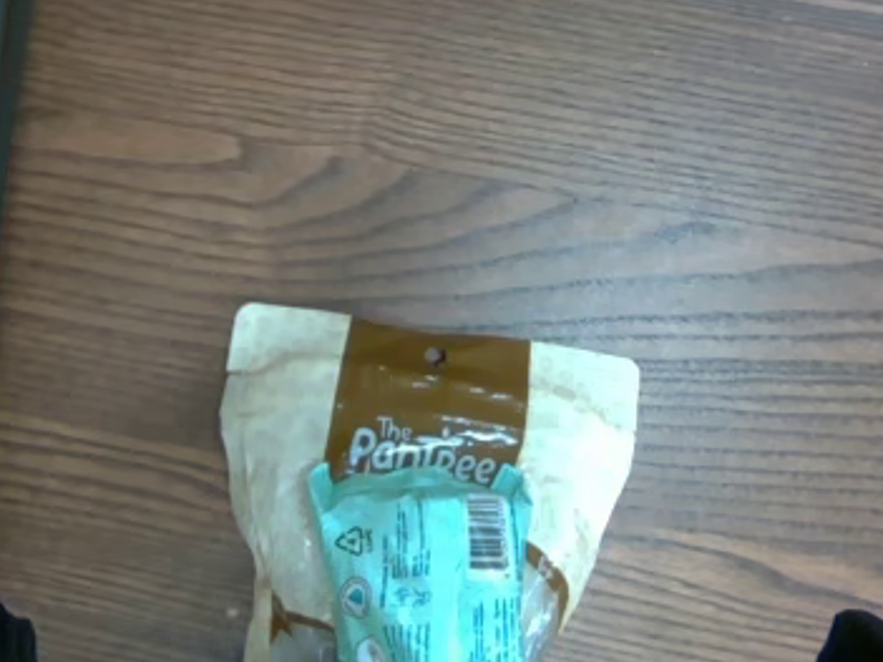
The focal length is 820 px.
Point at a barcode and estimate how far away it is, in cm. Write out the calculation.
Location: (489, 507)
Edge pixels: (486, 494), (490, 569)
Size in the image = sqrt((490 - 486)^2 + (569 - 494)^2) = 75 px
True size ≈ 2.5 cm
Distance = focal length * true size / size in the image = 820 * 2.5 / 75 = 27.3 cm
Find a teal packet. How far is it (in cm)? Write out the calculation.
Location: (421, 529)
Edge pixels: (339, 640), (523, 635)
Size in the image = sqrt((523 - 339)^2 + (640 - 635)^2) = 184 px
True size ≈ 6.0 cm
Distance = focal length * true size / size in the image = 820 * 6.0 / 184 = 26.7 cm
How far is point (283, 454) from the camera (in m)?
0.290
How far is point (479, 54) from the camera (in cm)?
31.8
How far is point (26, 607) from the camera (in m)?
0.318
